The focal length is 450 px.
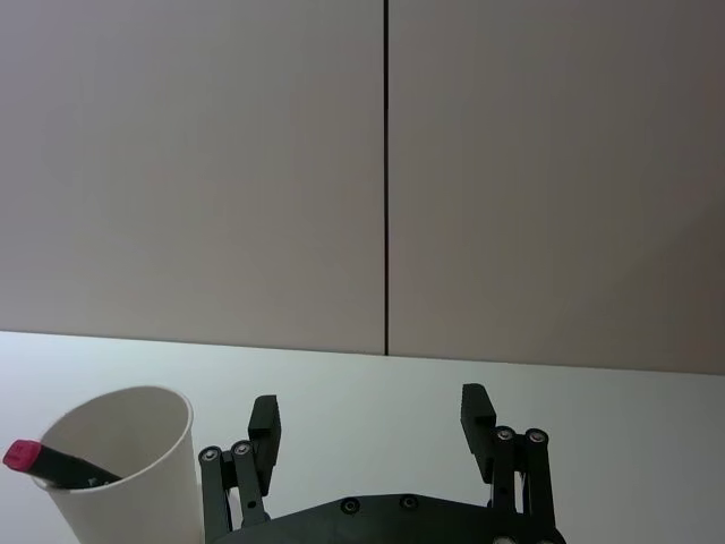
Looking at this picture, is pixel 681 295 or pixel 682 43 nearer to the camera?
pixel 682 43

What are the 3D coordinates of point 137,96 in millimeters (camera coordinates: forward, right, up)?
(445, -223, 177)

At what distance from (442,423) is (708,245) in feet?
1.003

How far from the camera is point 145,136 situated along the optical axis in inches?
18.17

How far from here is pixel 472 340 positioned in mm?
514

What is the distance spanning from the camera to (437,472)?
38.6cm

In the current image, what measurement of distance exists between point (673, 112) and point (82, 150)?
22.71 inches

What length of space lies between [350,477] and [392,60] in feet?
1.214

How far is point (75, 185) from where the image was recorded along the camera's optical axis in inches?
19.59

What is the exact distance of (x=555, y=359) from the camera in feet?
1.667

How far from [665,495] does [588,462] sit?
58mm

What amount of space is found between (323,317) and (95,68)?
34.9 centimetres

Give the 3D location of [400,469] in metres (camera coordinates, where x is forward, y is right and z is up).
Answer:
(0.390, 0.036, -0.173)

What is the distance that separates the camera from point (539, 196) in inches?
16.94

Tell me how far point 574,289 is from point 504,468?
37.9 centimetres

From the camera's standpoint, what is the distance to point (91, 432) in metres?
0.300

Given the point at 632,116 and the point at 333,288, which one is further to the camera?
the point at 333,288

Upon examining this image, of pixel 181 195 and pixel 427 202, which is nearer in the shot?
pixel 427 202

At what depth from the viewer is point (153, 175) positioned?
0.480m

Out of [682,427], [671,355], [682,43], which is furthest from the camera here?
[671,355]

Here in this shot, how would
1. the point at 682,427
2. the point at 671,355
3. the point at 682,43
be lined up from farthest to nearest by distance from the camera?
the point at 671,355 → the point at 682,427 → the point at 682,43

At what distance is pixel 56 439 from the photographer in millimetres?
280

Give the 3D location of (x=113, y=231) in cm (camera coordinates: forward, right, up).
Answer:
(51.7, -28.7, 4.7)
